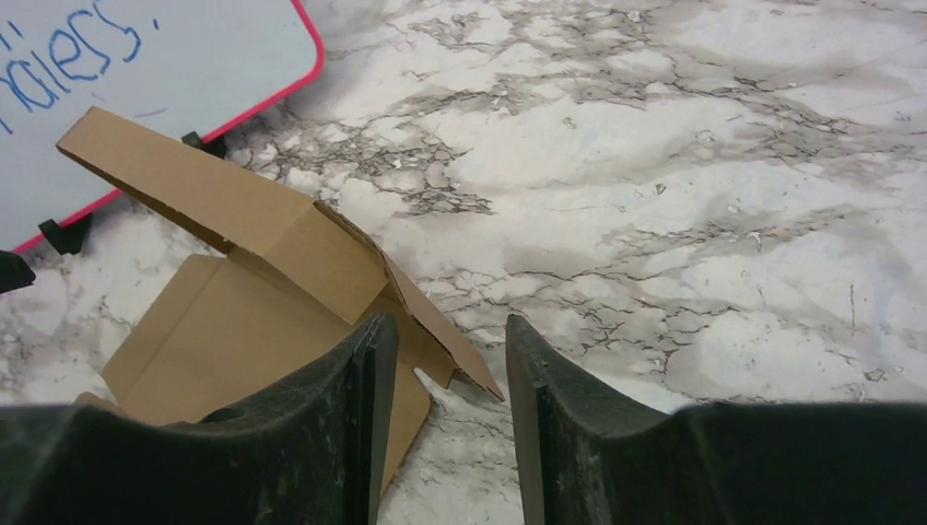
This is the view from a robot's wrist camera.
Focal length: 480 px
> In photo terms, if a rope tied to the whiteboard at (185,65) is pulled rightwards, does the whiteboard at (185,65) move toward the centre or away from the centre?
A: toward the centre B: away from the centre
A
> Would taping a card over the right half of the image leave the cardboard at (256,308) mostly uncovered?
A: yes B: no
A
